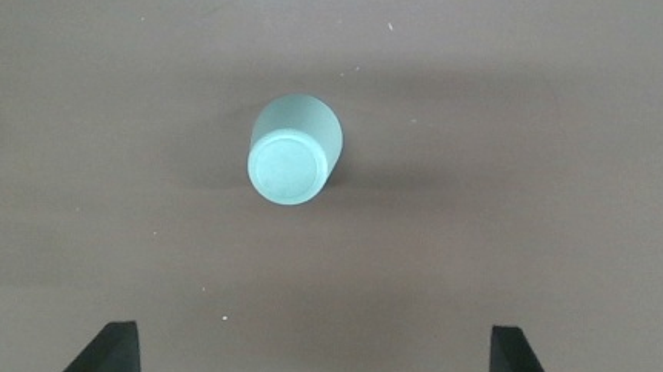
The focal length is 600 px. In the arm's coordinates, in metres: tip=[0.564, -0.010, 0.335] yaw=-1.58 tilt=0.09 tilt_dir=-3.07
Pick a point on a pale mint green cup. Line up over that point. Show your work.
Pale mint green cup: at (297, 137)
Going straight down, the gripper lands at: (340, 113)
Gap right in the picture ≈ -0.028 m
Gap up in the picture ≈ 0.000 m
Picture right, in the arm's axes = (cos(yaw), sin(yaw)) = (cos(-1.58), sin(-1.58)) = (-0.009, -1.000)
Picture up, in the arm's axes = (-sin(yaw), cos(yaw)) = (1.000, -0.009)
Move = gap right · picture right + gap up · picture up = -0.028 · (-0.009, -1.000) + 0.000 · (1.000, -0.009) = (0.000, 0.028) m
Goal = tip + move = (0.564, -0.010) + (0.000, 0.028) = (0.564, 0.018) m
Length of the move = √(0.000² + 0.028²) = 0.028 m
Lined up before the move (within 0.02 m)? 0.028 ≥ 0.02, so no
